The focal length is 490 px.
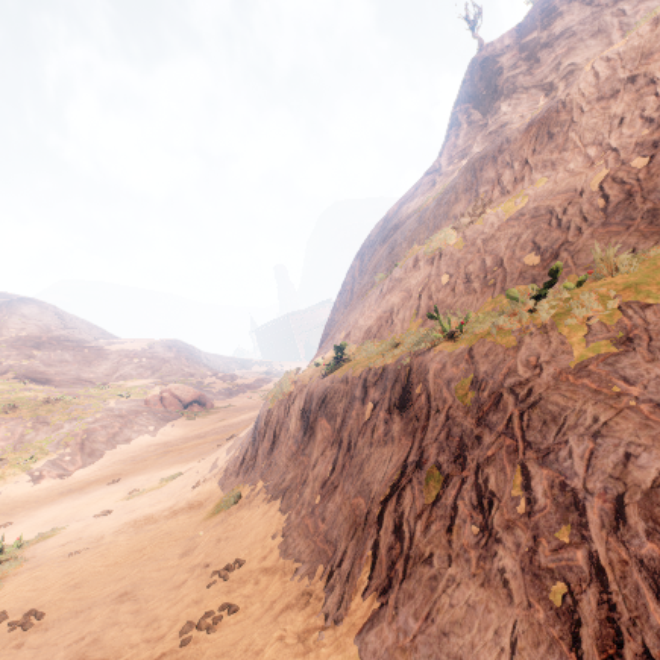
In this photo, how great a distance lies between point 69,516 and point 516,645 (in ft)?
55.4

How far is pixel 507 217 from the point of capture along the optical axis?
11.1m

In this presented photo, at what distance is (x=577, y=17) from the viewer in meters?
30.6

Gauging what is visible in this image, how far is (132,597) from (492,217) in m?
10.8

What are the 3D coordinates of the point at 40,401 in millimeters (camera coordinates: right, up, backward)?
(-21286, -5411, -37035)

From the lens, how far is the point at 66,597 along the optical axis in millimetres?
8660

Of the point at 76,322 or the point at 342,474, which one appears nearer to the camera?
the point at 342,474

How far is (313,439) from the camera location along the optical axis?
367 inches

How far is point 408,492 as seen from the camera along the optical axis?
515 cm

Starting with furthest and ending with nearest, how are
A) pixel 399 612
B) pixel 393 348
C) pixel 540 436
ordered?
pixel 393 348 → pixel 540 436 → pixel 399 612

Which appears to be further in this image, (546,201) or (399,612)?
(546,201)

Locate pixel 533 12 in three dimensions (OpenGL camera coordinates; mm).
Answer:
(14106, 21664, -34061)

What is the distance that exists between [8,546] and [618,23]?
3695cm

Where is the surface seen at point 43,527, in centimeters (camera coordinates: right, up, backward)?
(-912, -637, -1575)

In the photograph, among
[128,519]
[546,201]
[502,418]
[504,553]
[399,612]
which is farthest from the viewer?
[128,519]

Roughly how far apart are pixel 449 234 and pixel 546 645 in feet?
35.4

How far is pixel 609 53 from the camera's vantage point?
12092 mm

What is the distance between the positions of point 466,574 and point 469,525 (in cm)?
44

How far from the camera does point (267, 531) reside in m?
7.86

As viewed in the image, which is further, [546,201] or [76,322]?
[76,322]

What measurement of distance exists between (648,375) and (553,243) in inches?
203

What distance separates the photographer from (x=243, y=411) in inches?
1453

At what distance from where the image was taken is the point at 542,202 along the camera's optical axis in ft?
34.1
